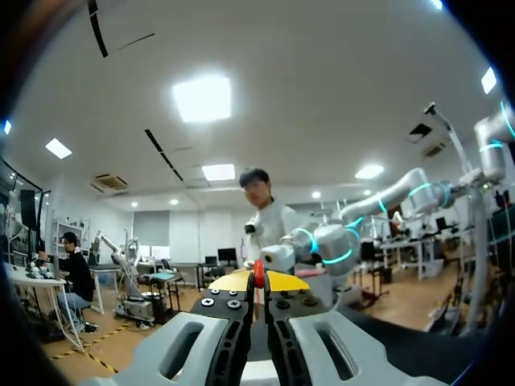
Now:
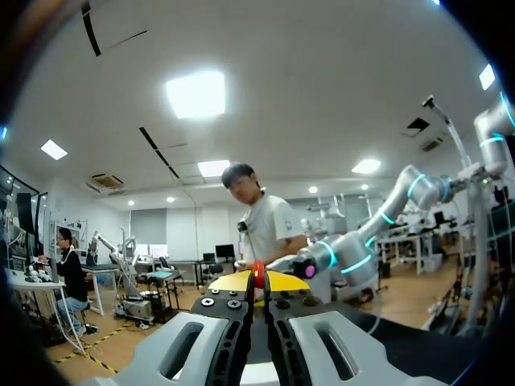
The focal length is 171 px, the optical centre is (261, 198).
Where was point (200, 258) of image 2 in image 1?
[202, 261]
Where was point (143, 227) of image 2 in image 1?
[146, 229]
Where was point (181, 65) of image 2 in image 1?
[188, 69]
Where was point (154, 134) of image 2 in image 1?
[160, 137]
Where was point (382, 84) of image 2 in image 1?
[386, 90]
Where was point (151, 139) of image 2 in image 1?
[156, 141]
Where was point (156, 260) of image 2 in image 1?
[158, 261]
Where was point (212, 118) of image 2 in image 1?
[217, 122]
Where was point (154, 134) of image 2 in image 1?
[159, 137]
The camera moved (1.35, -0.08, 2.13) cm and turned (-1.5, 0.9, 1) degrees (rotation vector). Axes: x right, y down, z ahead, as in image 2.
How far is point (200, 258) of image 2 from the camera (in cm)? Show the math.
Same point in image 1: (202, 261)
Lens distortion: too large to triangulate
Depth ≈ 470.0 cm
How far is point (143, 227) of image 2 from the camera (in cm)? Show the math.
Same point in image 1: (146, 229)
Lens distortion: too large to triangulate
Depth ≈ 476.1 cm
